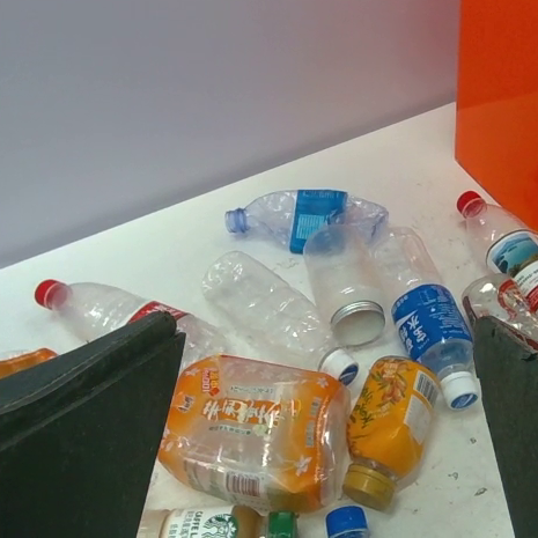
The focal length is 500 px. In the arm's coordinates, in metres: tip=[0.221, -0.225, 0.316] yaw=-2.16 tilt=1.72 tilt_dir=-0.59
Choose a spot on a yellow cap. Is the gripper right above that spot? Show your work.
Yellow cap: pixel (369, 486)
Going straight down, the gripper lands: below the image
Offset right in the image ≈ 0.016 m
Offset up in the image ≈ 0.070 m
Image right, in the arm's axes = (cos(yaw), sin(yaw)) = (cos(-2.16), sin(-2.16)) = (-0.556, -0.831)
Image up, in the arm's axes = (-sin(yaw), cos(yaw)) = (0.831, -0.556)
Move = offset right · image right + offset up · image up = 0.016 · (-0.556, -0.831) + 0.070 · (0.831, -0.556) = (0.049, -0.052) m
Target = tip + move = (0.221, -0.225) + (0.049, -0.052) = (0.270, -0.277) m
Distance to move = √(0.049² + (-0.052)²) = 0.071 m
Lined up (within 0.02 m)? 0.071 ≥ 0.02, so no
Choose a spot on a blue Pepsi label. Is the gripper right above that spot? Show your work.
Blue Pepsi label: pixel (427, 315)
Going straight down, the gripper lands: below the image
Offset right in the image ≈ 0.074 m
Offset up in the image ≈ 0.218 m
Image right, in the arm's axes = (cos(yaw), sin(yaw)) = (cos(-2.16), sin(-2.16)) = (-0.556, -0.831)
Image up, in the arm's axes = (-sin(yaw), cos(yaw)) = (0.831, -0.556)
Move = offset right · image right + offset up · image up = 0.074 · (-0.556, -0.831) + 0.218 · (0.831, -0.556) = (0.140, -0.183) m
Target = tip + move = (0.221, -0.225) + (0.140, -0.183) = (0.361, -0.408) m
Distance to move = √(0.140² + (-0.183)²) = 0.230 m
Lined up (within 0.02 m)? 0.230 ≥ 0.02, so no
